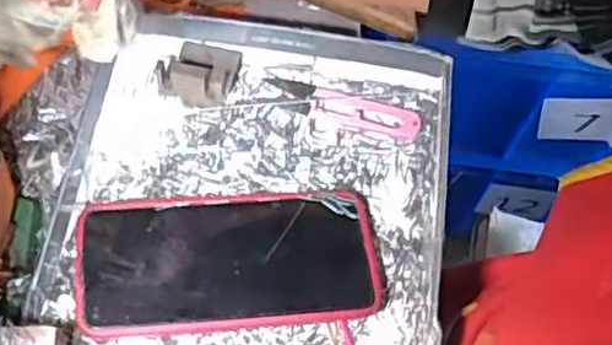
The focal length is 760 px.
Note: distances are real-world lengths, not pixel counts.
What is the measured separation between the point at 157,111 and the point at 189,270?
0.382ft

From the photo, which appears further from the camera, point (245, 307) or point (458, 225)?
point (458, 225)

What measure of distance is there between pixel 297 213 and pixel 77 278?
0.124m

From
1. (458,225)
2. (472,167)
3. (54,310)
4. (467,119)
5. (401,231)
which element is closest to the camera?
(54,310)

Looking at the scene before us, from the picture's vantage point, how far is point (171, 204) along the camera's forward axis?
1.402 feet

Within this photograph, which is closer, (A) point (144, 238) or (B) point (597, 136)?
(A) point (144, 238)

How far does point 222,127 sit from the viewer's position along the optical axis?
0.471m

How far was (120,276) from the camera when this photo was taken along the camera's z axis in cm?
40.2

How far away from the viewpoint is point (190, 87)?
46.2 cm

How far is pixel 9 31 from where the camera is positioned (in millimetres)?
356

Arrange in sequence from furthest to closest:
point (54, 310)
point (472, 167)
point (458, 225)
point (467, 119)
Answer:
point (458, 225), point (472, 167), point (467, 119), point (54, 310)

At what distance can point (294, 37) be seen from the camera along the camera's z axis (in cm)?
47.9

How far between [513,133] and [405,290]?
53.1 centimetres

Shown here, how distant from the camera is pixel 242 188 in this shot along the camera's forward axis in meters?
0.450

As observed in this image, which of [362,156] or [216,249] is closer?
[216,249]

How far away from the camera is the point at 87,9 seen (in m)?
0.328

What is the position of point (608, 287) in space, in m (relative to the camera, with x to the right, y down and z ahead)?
(0.114, 0.043, 0.287)

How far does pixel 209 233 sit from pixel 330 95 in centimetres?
12.7

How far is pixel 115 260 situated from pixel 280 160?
0.385 ft

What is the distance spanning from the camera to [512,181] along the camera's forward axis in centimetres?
101.6

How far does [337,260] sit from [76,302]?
14.0 cm

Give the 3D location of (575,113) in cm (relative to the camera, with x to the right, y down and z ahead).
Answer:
(30.5, -6.7, 86.5)

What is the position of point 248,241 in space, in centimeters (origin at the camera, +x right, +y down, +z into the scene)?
(-3.2, 3.8, 42.3)
